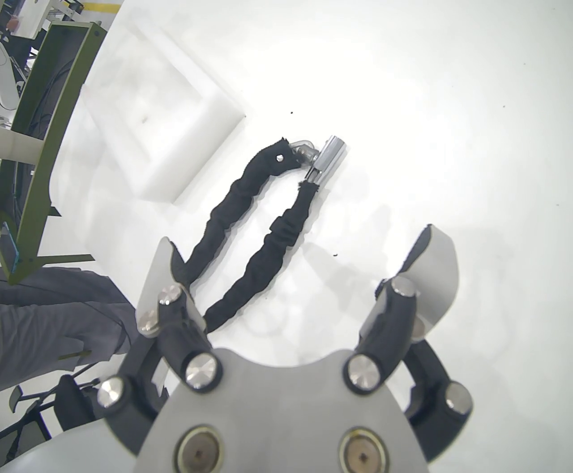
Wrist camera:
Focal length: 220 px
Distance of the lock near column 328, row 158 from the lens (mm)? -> 206 mm
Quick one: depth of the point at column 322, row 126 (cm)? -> 22.4 cm
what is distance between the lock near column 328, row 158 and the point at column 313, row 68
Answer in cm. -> 11.1 cm
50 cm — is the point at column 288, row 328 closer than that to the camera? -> yes
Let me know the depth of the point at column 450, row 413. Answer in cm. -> 5.8 cm
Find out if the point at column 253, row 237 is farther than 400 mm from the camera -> no
